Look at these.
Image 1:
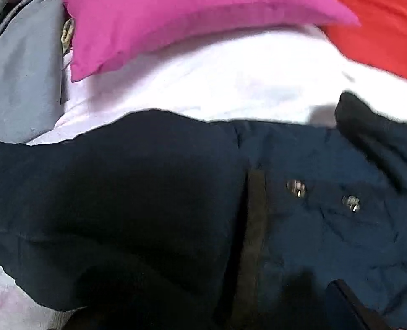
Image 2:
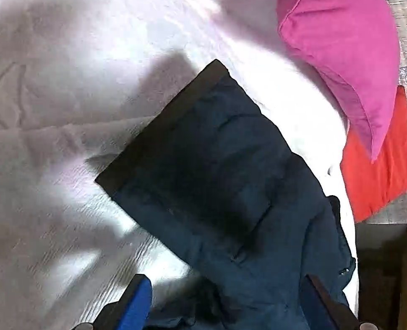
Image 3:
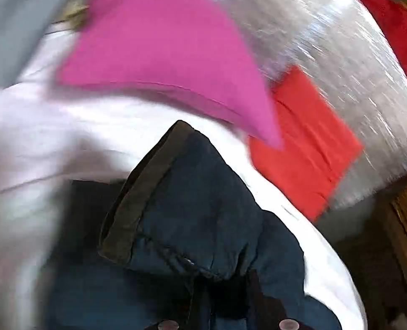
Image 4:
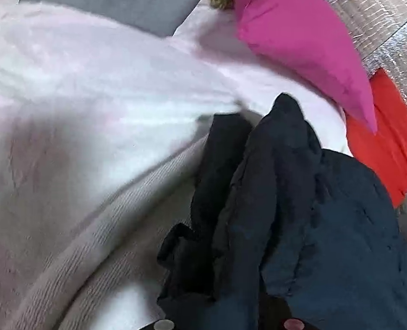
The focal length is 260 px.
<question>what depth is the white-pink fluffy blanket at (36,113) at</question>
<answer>About 0.168 m.</answer>
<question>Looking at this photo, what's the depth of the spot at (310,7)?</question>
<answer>About 0.374 m.</answer>
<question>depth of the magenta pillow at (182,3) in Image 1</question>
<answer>About 0.258 m.</answer>
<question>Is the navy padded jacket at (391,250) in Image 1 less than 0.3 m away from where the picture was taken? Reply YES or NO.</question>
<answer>YES.</answer>
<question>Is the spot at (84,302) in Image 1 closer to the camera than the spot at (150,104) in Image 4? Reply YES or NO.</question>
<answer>YES.</answer>
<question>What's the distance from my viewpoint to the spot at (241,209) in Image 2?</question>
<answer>About 0.148 m.</answer>
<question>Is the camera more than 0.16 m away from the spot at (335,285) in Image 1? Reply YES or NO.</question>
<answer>NO.</answer>
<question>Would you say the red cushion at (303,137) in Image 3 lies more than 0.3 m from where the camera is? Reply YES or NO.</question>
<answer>YES.</answer>
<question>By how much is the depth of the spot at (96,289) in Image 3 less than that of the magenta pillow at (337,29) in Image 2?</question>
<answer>0.065 m.</answer>
